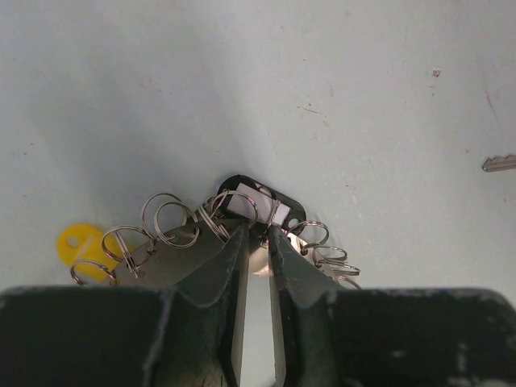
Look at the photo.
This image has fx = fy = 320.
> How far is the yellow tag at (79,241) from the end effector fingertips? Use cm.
8 centimetres.
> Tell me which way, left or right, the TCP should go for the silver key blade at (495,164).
Right.
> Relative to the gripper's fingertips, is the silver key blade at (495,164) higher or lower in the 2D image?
Higher.
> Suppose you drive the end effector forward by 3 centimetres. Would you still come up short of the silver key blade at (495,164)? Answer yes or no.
Yes.
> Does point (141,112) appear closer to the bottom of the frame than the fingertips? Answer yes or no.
No.
